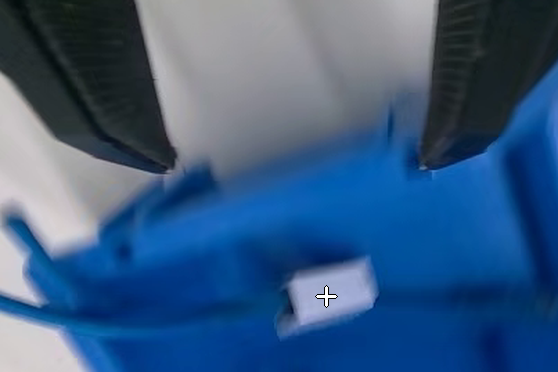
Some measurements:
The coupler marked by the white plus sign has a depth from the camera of 0.211 meters.
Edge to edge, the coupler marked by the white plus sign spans 0.023 meters.
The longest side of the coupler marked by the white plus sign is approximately 0.035 meters.
